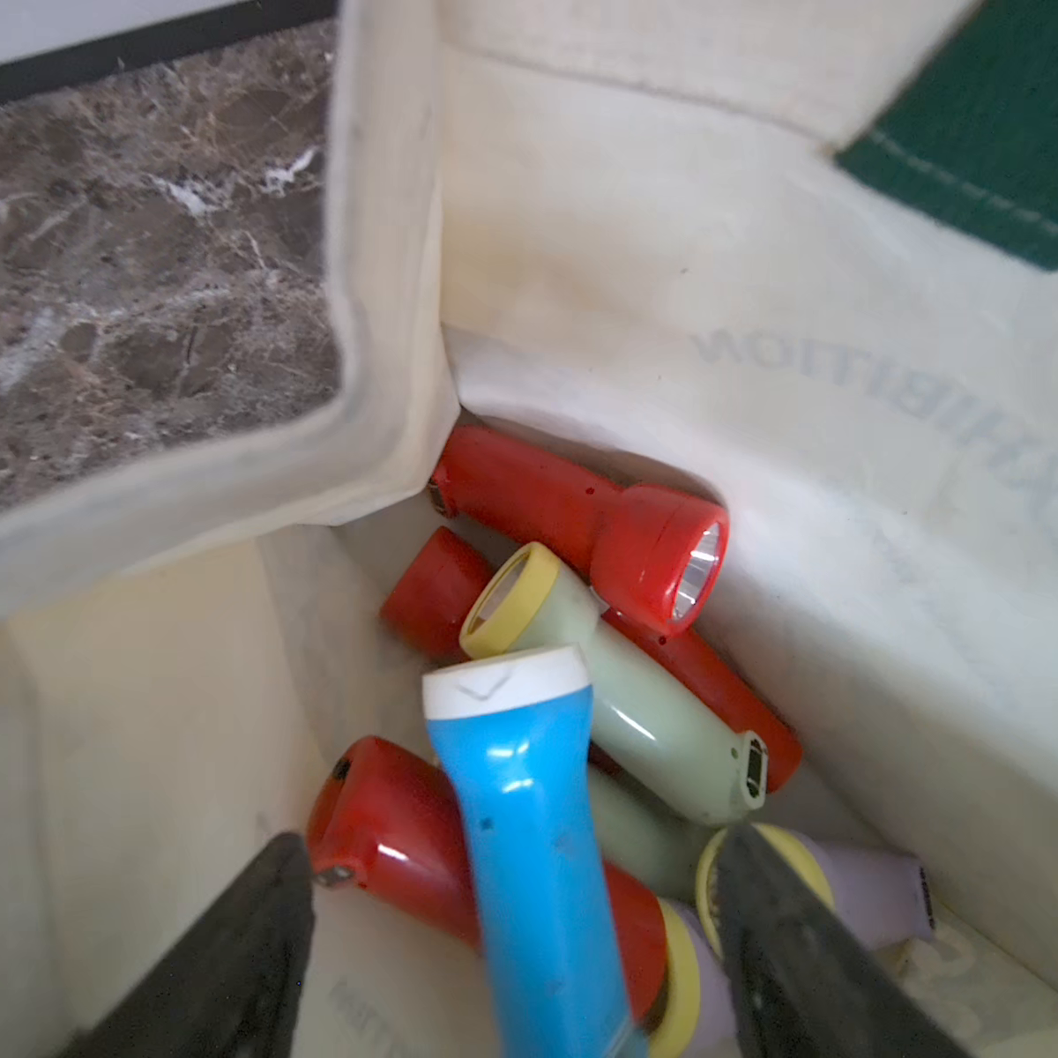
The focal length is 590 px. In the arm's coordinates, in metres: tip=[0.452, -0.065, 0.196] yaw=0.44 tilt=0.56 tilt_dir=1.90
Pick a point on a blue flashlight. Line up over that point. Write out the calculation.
Blue flashlight: at (507, 707)
Where the gripper would land: (499, 753)
Offset right in the image ≈ 0.003 m
Offset up in the image ≈ 0.011 m
Image right, in the arm's axes = (cos(yaw), sin(yaw)) = (cos(0.44), sin(0.44)) = (0.905, 0.426)
Image up, in the arm's axes = (-sin(yaw), cos(yaw)) = (-0.426, 0.905)
Move = offset right × image right + offset up × image up = 0.003 × (0.905, 0.426) + 0.011 × (-0.426, 0.905) = (-0.002, 0.011) m
Target = tip + move = (0.452, -0.065) + (-0.002, 0.011) = (0.450, -0.054) m
Length of the move = √((-0.002)² + 0.011²) = 0.011 m
Lined up already (within 0.02 m)? 0.011 < 0.02, so yes
